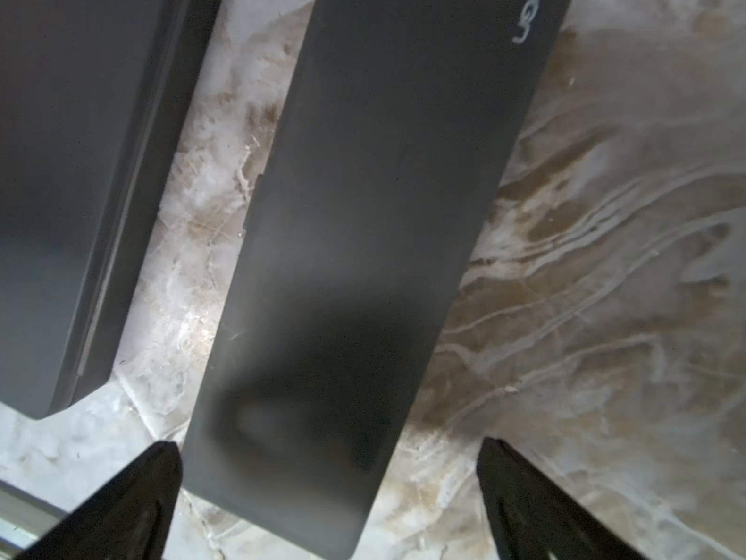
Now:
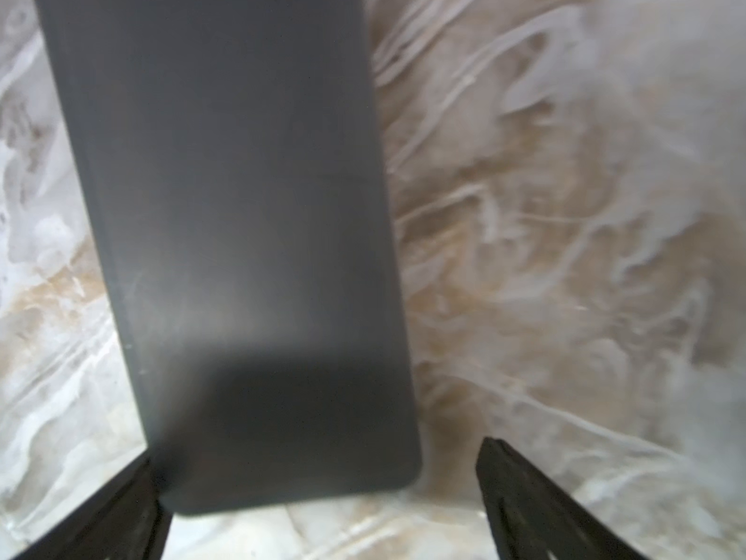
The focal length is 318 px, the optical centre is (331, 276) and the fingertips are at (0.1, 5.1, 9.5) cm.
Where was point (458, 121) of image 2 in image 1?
[641, 282]
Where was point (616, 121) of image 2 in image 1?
out of view
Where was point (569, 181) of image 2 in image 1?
[735, 344]
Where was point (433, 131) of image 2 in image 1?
[618, 288]
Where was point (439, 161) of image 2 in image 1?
[619, 311]
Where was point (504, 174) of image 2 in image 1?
[676, 330]
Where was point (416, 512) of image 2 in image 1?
out of view
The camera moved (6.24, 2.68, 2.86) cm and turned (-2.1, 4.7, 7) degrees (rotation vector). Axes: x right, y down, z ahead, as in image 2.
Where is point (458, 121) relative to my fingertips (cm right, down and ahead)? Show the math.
Match in image 1: (641, 282)
Lens distortion: small
Without the rotation = (641, 282) rotated by (2.1, -4.7, -7) degrees = (592, 237)
Parallax in x = 592 − 458 = 134 px
Pixels from centre = 592 − 331 = 261 px
Depth = (focal length × move right − pixels from centre × move ahead) ÷ parallax = (318 × 6.24 − 261 × 2.86) ÷ 134 = (1984.32 − 746.46) ÷ 134 = 1237.86 ÷ 134 = 9.2 cm
Right of the camera ≈ 3.7 cm
Down from the camera ≈ -4.2 cm
Offset = (right, down, depth) − fingertips = (3.7, -4.2, 9.2) − (0.1, 5.1, 9.5) = (3.6, -9.3, -0.3) cm
Would closing now pinch that exact spot? no
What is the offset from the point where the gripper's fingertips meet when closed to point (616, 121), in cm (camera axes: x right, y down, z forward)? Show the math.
Match in image 1: out of view, so can't triangulate
Estimated depth ≈ 9.1 cm
Right of the camera ≈ 8.2 cm
Down from the camera ≈ -4.1 cm
Offset = (right, down, depth) − fingertips = (8.2, -4.1, 9.1) − (0.1, 5.1, 9.5) = (8.1, -9.2, -0.4) cm
Would closing now pinch that exact spot? no
